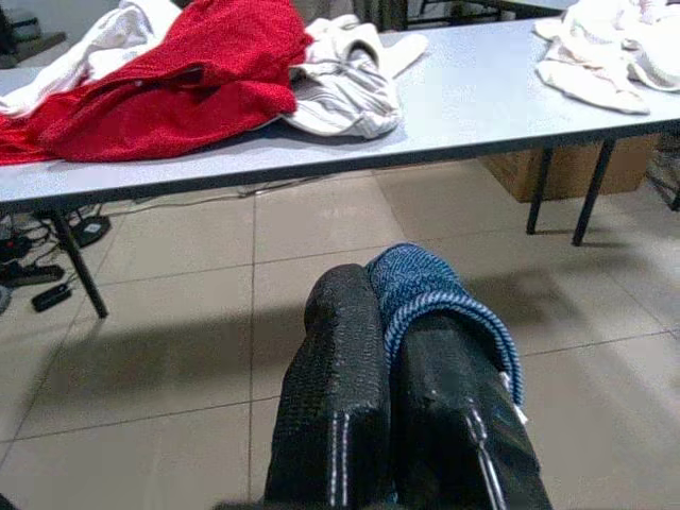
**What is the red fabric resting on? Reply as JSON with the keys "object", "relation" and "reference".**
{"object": "red fabric", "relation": "on", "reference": "table"}

**What depth does the camera see the blue cloth near (424, 287) at, in cm?**
8 cm

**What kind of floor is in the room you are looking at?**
Pale tiled floor

**Which one is closer to the lens, the spot at (577, 43) or the spot at (81, 339), in this image?**
The spot at (577, 43)

**Check: the spot at (60, 323) nearer than 80 cm to camera?**
No

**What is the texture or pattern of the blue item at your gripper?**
Woven, with light and dark flecks

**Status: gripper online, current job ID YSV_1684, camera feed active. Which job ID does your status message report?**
YSV_1684

